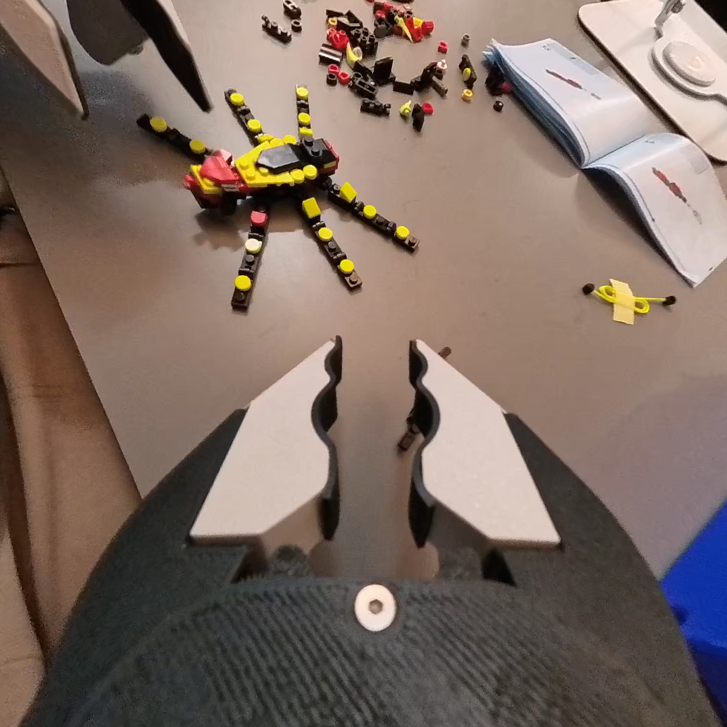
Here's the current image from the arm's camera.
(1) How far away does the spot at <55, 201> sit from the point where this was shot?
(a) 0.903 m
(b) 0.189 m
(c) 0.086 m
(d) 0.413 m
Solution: b
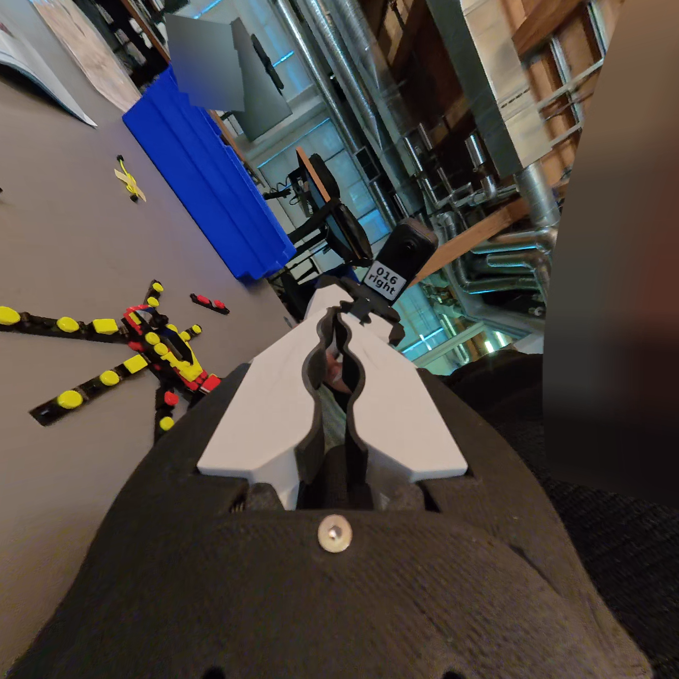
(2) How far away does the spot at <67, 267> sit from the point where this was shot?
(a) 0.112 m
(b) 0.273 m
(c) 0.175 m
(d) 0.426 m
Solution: c
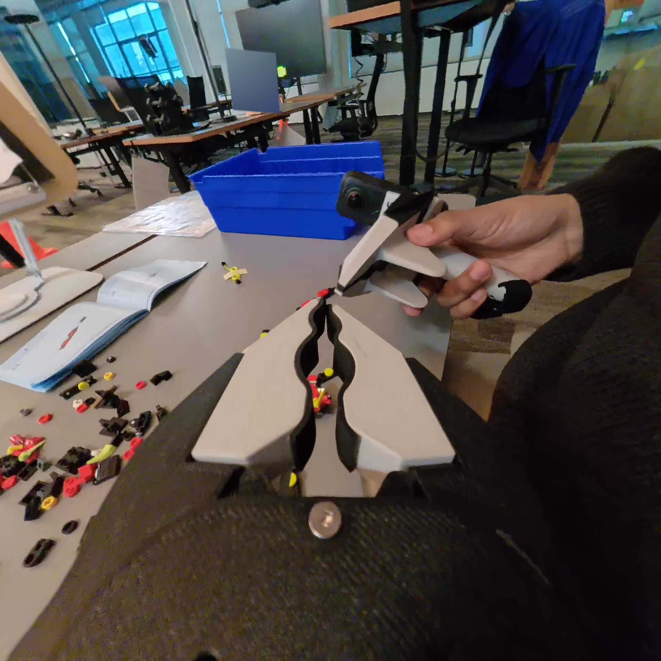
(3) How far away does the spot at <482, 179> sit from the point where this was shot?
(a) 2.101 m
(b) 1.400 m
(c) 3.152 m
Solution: a
